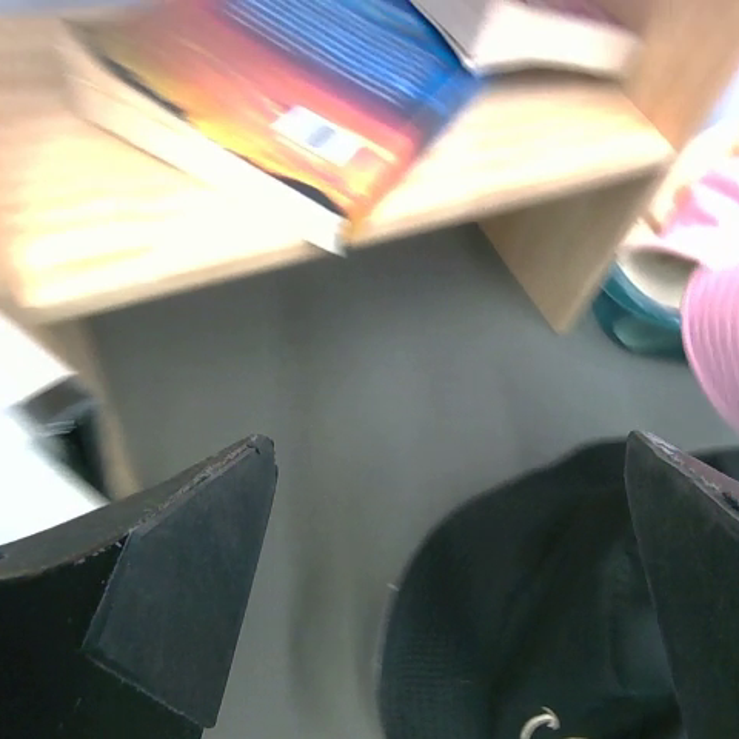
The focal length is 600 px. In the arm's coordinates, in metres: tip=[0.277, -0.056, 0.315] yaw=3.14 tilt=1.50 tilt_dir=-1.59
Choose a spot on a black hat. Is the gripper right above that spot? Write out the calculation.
Black hat: pixel (522, 631)
Where the gripper would land: (354, 665)
Offset right in the image ≈ 0.063 m
Offset up in the image ≈ -0.010 m (measured parallel to the ground, though from here the point appears above the landing spot)
Image right, in the arm's axes = (cos(yaw), sin(yaw)) = (cos(3.14), sin(3.14)) = (-1.000, 0.002)
Image up, in the arm's axes = (-sin(yaw), cos(yaw)) = (-0.002, -1.000)
Move = offset right × image right + offset up × image up = 0.063 × (-1.000, 0.002) + (-0.010) × (-0.002, -1.000) = (-0.063, 0.010) m
Goal = tip + move = (0.277, -0.056) + (-0.063, 0.010) = (0.214, -0.046) m
Length of the move = √((-0.063)² + 0.010²) = 0.064 m
Lined up (within 0.02 m)? 0.064 ≥ 0.02, so no
